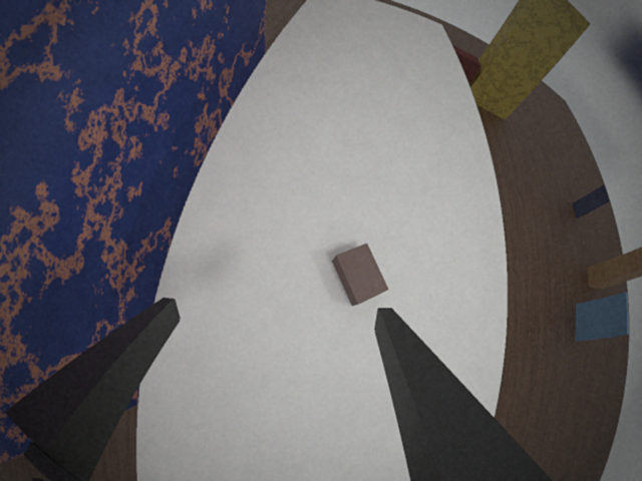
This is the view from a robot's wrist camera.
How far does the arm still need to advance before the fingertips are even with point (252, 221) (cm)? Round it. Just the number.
27

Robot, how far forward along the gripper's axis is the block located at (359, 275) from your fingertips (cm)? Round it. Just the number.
21

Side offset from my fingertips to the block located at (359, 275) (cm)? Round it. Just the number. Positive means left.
-7

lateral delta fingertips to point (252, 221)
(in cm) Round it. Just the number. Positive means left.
8

